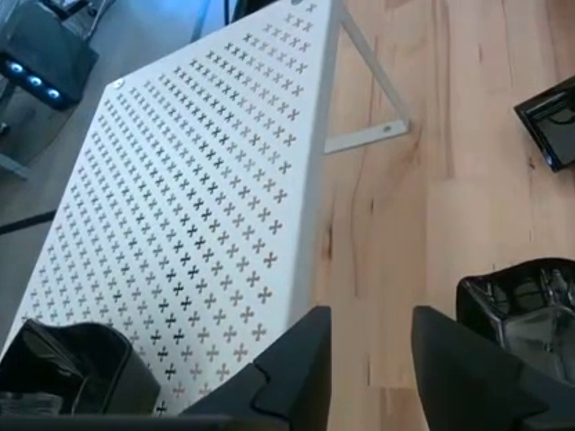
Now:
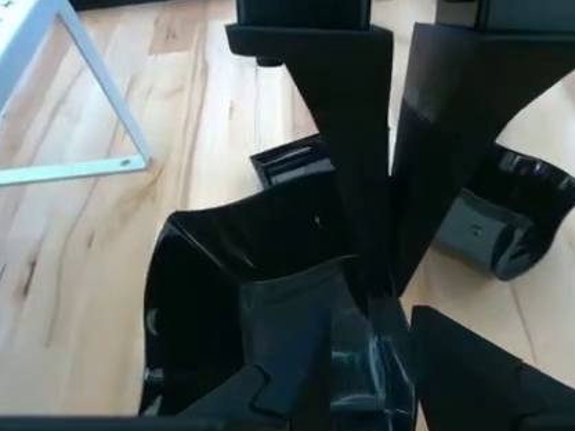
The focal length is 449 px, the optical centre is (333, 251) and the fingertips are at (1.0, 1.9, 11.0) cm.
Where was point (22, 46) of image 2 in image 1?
[328, 64]
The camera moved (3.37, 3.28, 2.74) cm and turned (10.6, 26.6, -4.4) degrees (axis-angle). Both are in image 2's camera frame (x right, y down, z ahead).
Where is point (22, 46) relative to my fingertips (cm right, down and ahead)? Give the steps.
In image 1: (328, 64)
Lens distortion: small
With the camera's turn undone = (328, 64) rotated by (-10.6, -26.6, 4.4) degrees = (122, 133)
Parallax in x = 122 - 22 = 100 px
Pixels from centre = 122 - 333 = -211 px
Depth = (focal length * move right - pixels from centre * move ahead) / parallax = (449 * 3.37 - (-211) * 2.74) / 100 = (1513.13 - (-578.14)) / 100 = 2091.27 / 100 = 20.9 cm
Right of the camera ~ -14.7 cm
Down from the camera ~ -9.7 cm
Offset = (right, down, depth) - fingertips = (-14.7, -9.7, 20.9) - (1.0, 1.9, 11.0) = (-15.7, -11.6, 9.9) cm
If I closed now, would that point be between the fingertips? no
